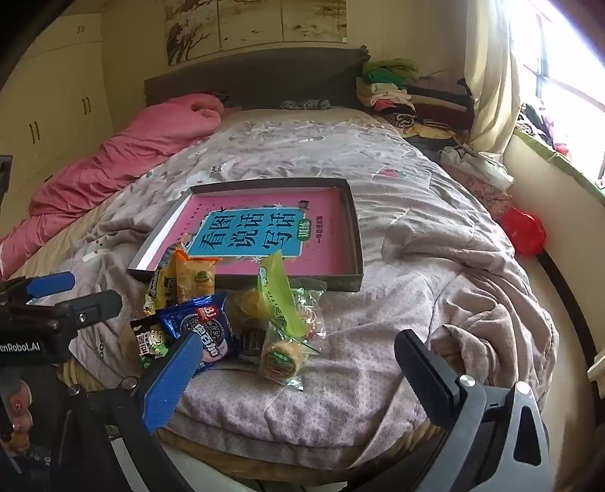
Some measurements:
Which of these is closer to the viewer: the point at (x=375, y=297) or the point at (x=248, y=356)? The point at (x=248, y=356)
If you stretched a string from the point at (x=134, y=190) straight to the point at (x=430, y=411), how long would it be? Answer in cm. 74.3 centimetres
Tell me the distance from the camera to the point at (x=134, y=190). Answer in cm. 51.8 centimetres
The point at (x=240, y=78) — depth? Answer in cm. 151.8 centimetres
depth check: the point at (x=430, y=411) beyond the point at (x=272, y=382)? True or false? False
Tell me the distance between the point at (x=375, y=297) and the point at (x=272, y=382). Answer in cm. 13.8 centimetres
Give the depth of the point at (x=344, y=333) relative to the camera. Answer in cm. 21.7 centimetres
